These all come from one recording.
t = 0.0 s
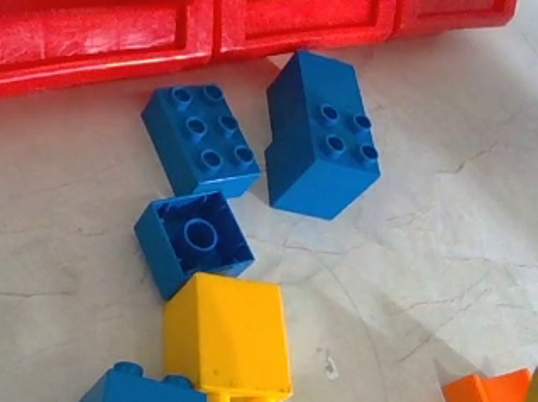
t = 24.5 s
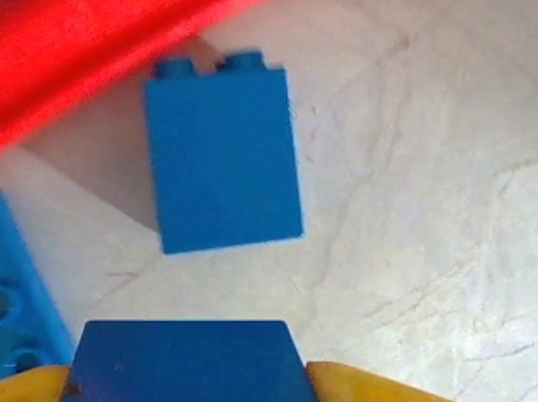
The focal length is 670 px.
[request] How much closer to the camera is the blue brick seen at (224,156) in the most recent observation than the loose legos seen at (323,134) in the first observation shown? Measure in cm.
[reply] 13.1 cm
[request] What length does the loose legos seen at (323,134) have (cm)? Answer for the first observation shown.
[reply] 7.7 cm
